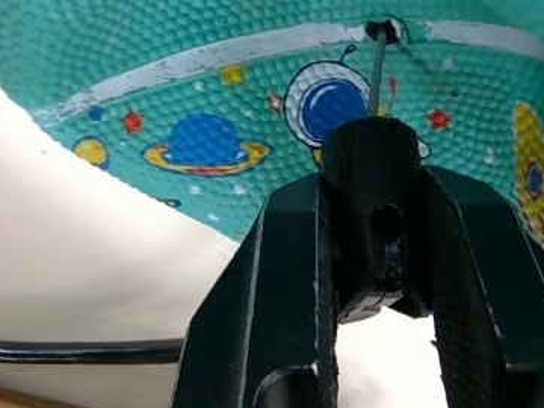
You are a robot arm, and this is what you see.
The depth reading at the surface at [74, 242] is 22.3cm.
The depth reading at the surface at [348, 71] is 11.7cm.
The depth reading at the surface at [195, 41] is 11.7cm.
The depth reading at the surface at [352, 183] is 9.1cm.
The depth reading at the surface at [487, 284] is 6.7cm.
